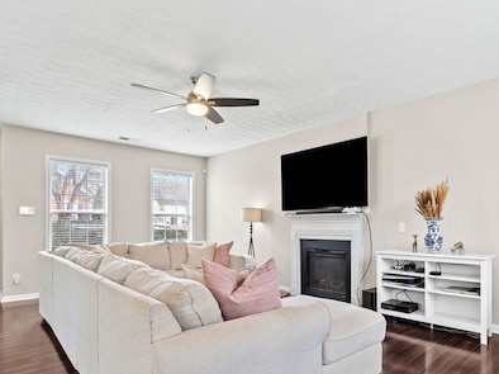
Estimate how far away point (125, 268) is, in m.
2.193
